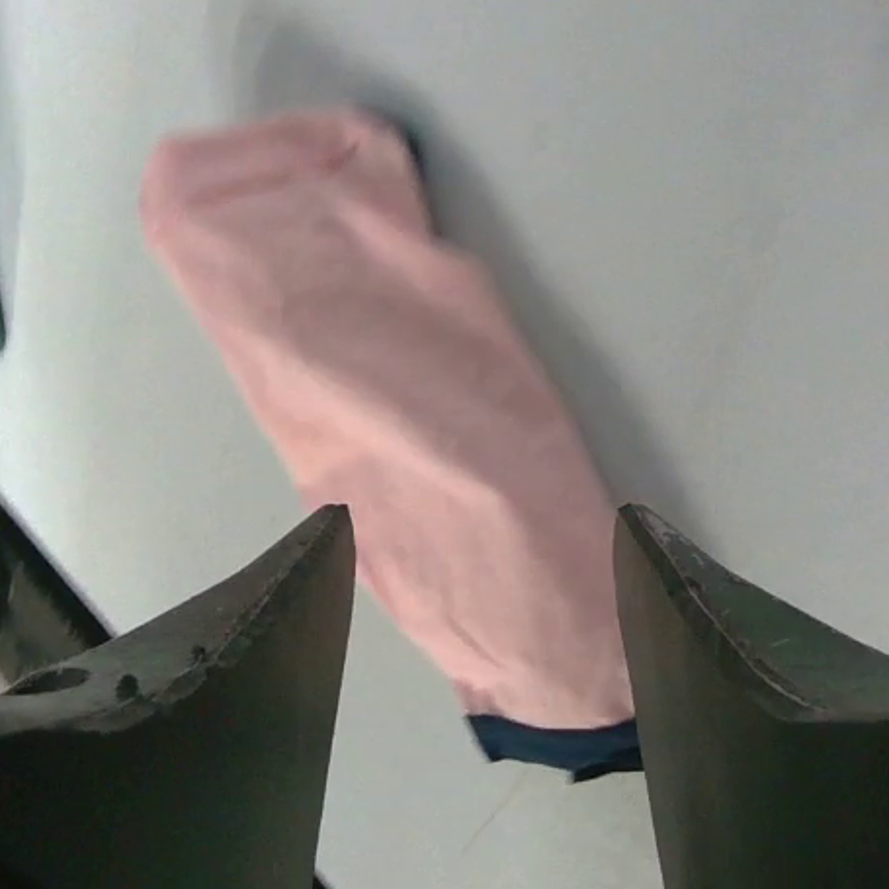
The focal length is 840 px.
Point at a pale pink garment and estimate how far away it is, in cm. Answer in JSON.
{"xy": [403, 399], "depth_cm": 22.6}
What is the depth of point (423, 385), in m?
0.226
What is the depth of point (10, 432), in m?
0.461
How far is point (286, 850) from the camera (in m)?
0.097
